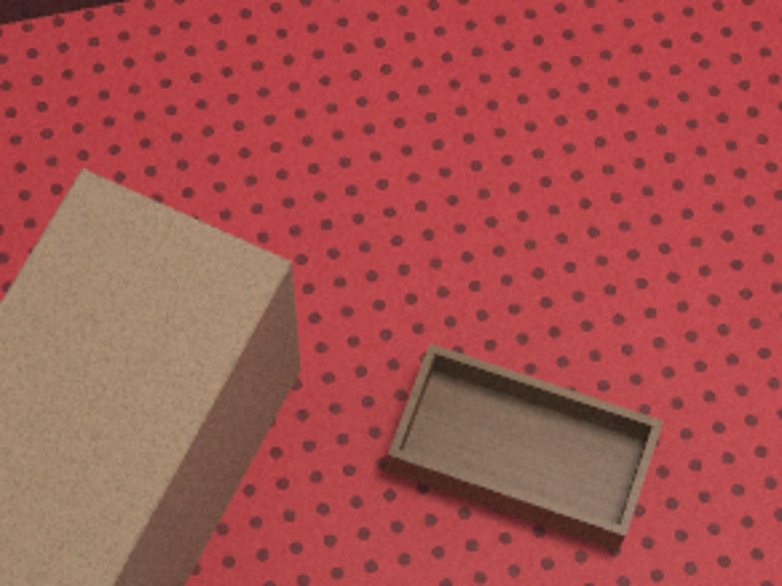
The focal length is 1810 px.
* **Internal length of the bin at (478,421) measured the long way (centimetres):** 7.1
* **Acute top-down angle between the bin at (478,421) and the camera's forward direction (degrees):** 73
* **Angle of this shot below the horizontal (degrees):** 66
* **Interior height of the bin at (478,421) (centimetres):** 1.4
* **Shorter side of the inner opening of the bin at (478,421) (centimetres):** 3.4
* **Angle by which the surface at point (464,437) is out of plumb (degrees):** 90
